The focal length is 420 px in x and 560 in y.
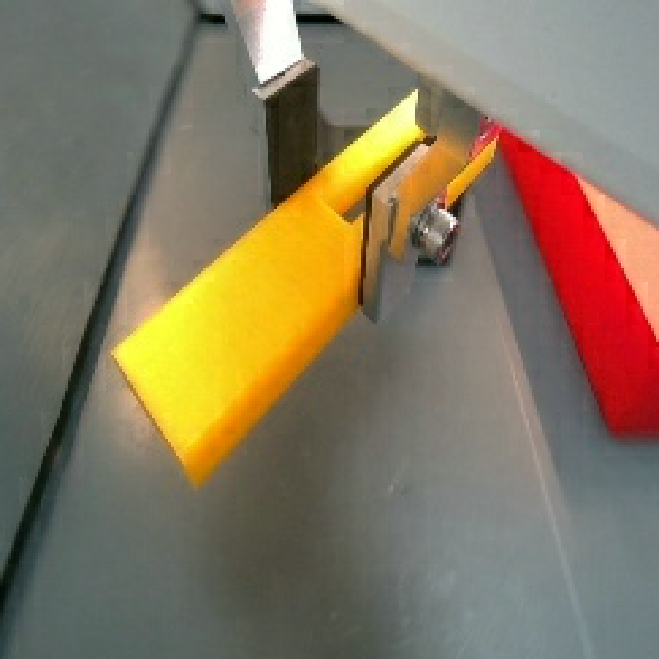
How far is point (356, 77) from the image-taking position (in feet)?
1.340

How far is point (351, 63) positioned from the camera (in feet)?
1.383

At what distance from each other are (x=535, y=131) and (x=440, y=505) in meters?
0.167

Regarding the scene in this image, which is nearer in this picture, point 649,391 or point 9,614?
point 9,614

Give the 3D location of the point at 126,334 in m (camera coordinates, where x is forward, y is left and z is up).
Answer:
(0.253, 0.124, -0.002)

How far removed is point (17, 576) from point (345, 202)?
192 millimetres

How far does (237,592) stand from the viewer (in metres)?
0.185

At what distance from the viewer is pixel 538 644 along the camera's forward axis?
17.9 cm

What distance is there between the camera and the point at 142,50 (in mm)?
368

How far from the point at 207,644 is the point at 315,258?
0.427 ft

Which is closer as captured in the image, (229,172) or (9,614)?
(9,614)

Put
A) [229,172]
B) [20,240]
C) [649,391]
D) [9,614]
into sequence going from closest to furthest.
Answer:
1. [9,614]
2. [649,391]
3. [20,240]
4. [229,172]

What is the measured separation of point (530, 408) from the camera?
234 mm

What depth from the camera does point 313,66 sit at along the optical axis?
0.460 feet

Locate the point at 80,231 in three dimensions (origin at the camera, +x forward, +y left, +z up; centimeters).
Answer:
(26.0, 15.8, 4.6)

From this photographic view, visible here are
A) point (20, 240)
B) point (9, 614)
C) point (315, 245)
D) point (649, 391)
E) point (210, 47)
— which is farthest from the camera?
point (210, 47)

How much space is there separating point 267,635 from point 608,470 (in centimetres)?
17.8

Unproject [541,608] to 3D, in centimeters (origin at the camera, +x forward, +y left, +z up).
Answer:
(18.6, -9.2, -9.1)

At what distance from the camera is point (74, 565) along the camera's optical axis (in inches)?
7.43

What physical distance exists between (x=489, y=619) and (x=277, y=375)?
131 mm

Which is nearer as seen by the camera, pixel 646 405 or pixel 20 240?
pixel 646 405

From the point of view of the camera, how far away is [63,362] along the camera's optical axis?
0.741 ft

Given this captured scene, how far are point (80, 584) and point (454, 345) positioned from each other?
213mm
